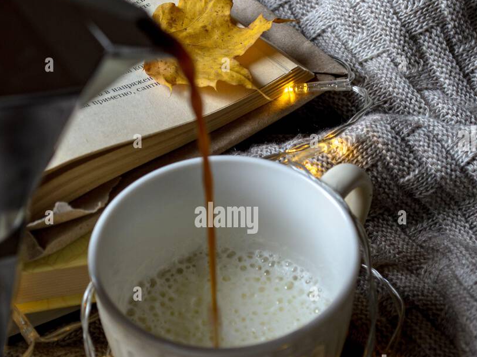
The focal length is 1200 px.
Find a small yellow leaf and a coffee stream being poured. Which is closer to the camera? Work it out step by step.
Small yellow leaf: at (206, 37), depth ≈ 51.5 cm
Coffee stream being poured: at (206, 172), depth ≈ 41.3 cm
Compare the depths: 41.3 < 51.5
Answer: coffee stream being poured
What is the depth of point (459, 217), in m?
0.49
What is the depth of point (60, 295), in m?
0.47
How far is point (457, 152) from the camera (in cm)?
49.1
